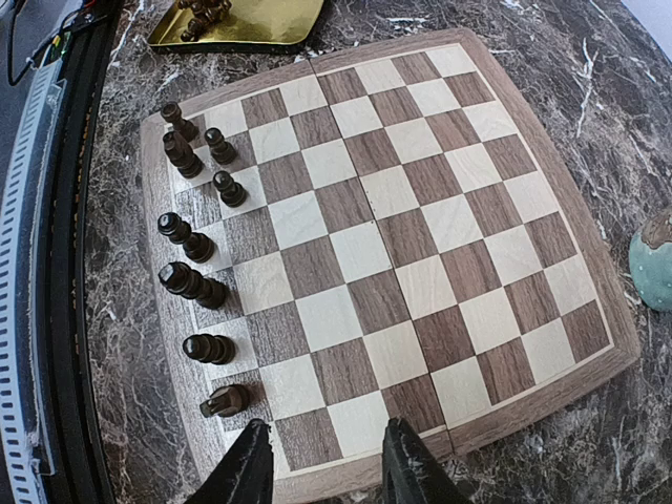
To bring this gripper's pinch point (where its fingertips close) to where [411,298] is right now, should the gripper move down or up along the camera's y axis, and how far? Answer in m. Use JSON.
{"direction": "up", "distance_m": 0.027}

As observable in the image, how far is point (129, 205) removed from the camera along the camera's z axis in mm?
253

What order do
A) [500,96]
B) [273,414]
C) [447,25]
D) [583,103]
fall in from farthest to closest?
[447,25], [583,103], [500,96], [273,414]

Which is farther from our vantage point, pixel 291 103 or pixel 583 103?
pixel 583 103

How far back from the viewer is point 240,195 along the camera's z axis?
0.213 meters

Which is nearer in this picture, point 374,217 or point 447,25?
point 374,217

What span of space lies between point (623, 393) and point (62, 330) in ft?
1.405

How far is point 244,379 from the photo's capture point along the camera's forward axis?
187 mm

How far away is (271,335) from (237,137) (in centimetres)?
13.5

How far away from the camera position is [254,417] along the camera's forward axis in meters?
0.181

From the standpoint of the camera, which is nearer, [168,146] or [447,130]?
[168,146]

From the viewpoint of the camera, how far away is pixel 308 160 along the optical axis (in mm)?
224

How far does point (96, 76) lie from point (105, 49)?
4.6 centimetres

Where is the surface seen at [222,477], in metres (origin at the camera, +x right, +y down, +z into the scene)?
(-0.022, 0.047, 0.064)

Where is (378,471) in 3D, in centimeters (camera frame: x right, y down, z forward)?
(2.8, 11.7, 16.7)

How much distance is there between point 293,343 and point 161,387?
10.3cm

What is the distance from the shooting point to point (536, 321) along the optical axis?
18.2cm

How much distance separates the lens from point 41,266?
9.57 inches

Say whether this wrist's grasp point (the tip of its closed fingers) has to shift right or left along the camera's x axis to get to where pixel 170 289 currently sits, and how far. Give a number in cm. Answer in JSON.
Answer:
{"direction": "left", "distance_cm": 7.3}

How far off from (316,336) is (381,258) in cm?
5.6

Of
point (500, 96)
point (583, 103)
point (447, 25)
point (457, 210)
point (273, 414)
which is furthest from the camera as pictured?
point (447, 25)

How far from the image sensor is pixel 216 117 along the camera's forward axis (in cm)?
24.1

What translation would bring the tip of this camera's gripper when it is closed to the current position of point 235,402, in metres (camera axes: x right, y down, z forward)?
(-0.044, 0.021, 0.068)

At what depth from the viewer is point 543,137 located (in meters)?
0.214

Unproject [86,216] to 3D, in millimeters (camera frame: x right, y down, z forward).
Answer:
(-200, -30, 254)

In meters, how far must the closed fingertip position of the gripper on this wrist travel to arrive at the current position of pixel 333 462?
0.098

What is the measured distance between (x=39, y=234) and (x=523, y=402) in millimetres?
389
